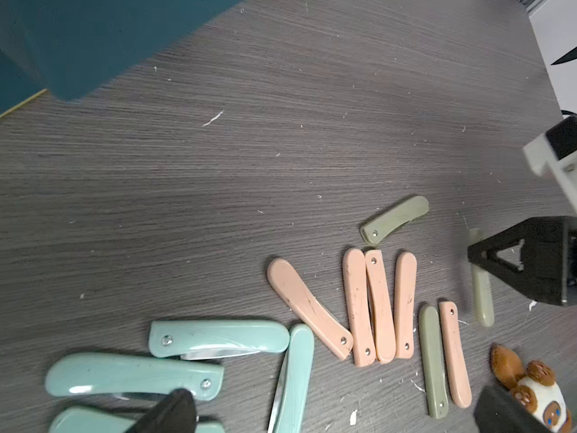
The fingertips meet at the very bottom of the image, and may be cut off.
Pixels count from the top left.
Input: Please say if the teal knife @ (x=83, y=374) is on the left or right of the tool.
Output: Left.
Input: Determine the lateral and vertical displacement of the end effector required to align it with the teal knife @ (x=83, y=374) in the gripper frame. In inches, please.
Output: Left: 5.8 in, down: 2.4 in.
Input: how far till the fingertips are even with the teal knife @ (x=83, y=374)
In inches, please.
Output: 2.5 in.
